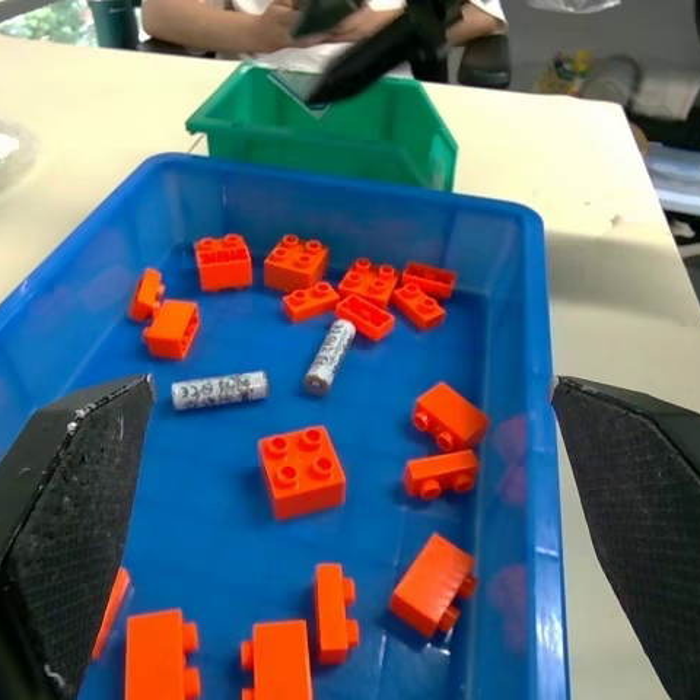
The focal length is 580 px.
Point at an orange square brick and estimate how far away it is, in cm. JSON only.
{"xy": [304, 473], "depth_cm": 24.2}
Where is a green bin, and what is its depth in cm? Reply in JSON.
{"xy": [397, 115], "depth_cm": 44.8}
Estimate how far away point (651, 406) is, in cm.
7.7
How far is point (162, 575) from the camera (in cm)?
22.6
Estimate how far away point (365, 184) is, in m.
0.339
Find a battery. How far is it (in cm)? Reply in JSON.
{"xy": [320, 378], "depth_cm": 28.8}
